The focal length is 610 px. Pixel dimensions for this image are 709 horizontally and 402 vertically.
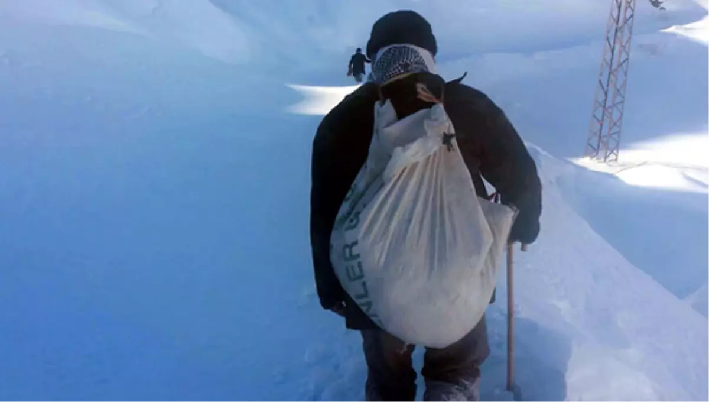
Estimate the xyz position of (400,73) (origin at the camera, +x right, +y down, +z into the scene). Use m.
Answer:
(0.11, -0.32, 1.51)

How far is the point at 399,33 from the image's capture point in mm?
1566

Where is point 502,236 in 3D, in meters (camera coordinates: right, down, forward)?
(0.35, 0.09, 1.46)

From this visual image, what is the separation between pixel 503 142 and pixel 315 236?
0.55 m

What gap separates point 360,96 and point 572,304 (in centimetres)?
224

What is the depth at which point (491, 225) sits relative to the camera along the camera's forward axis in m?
1.45

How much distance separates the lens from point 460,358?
170cm

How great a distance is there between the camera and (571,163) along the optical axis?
830cm

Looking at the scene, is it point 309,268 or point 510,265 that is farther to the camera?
point 309,268

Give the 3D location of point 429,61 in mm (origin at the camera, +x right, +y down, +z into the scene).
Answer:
(194, -358, 1576)

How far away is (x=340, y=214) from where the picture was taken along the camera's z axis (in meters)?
1.49

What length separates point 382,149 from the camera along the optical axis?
140 centimetres

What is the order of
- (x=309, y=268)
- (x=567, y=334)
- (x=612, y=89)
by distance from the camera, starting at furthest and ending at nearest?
1. (x=612, y=89)
2. (x=309, y=268)
3. (x=567, y=334)

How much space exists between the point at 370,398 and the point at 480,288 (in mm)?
662

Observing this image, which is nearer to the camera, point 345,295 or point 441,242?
point 441,242

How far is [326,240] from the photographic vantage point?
1.64 meters

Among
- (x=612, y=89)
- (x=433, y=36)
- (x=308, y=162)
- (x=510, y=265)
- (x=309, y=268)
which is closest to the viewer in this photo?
(x=433, y=36)

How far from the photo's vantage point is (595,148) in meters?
13.3

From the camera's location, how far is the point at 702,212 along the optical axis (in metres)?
7.19

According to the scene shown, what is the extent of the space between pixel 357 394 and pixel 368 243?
1.37 metres

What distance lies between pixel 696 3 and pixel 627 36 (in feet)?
35.8

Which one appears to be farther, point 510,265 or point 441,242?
point 510,265

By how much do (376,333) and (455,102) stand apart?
692mm
